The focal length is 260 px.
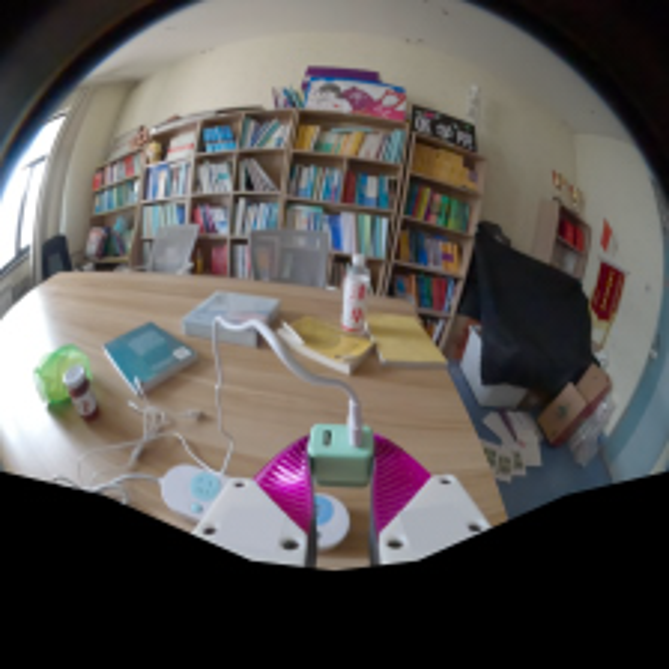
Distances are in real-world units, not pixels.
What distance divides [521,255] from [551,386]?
1092 mm

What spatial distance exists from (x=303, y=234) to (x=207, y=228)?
3.166 feet

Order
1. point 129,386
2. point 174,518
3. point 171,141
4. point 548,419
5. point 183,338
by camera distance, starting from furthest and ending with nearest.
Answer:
1. point 171,141
2. point 548,419
3. point 183,338
4. point 129,386
5. point 174,518

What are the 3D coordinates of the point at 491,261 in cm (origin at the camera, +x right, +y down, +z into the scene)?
(116.8, -54.4, 164.7)

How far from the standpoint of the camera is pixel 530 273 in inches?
64.26

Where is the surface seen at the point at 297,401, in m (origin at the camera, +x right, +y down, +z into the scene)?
(-0.068, 0.122, 0.457)

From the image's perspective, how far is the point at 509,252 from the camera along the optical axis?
5.544ft

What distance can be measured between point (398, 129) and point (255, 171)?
110.8 cm

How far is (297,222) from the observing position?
1776 millimetres

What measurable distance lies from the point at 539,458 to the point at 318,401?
165.6cm

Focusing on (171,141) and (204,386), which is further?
(171,141)

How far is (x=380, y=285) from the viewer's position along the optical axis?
192.6cm

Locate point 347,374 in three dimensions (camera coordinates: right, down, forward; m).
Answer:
(0.027, 0.086, 0.549)

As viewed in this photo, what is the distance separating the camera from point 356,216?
1.709 metres

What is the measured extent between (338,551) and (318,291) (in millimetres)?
862

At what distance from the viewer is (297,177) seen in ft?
5.372

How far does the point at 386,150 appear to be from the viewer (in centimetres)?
154.2

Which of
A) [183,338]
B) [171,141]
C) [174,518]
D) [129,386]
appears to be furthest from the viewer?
[171,141]

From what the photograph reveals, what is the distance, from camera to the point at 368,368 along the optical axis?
1.896ft

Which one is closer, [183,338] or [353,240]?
[183,338]

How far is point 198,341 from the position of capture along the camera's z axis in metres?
0.573

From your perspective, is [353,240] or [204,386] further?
[353,240]

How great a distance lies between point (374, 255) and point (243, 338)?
1449 mm
